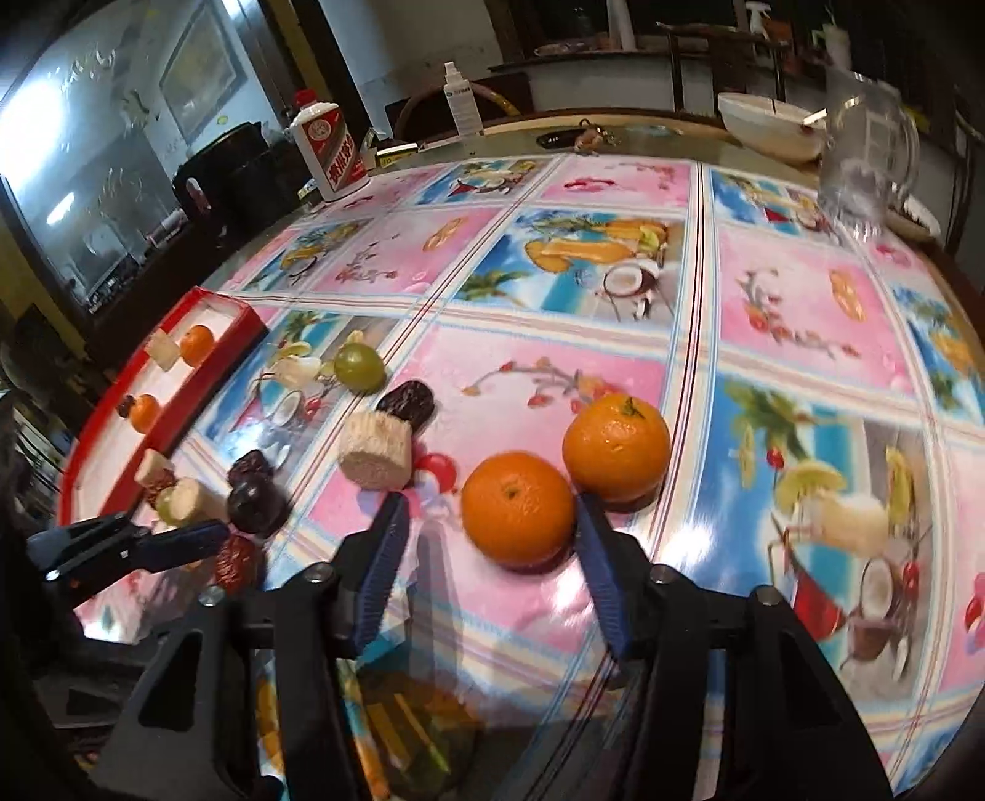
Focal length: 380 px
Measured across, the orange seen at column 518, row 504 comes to 3.3cm.
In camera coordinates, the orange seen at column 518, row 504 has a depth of 10.2cm.
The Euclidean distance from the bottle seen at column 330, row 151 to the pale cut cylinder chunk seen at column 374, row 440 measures 48.7cm.
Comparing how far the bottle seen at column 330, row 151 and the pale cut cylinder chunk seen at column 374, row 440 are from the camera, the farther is the bottle.
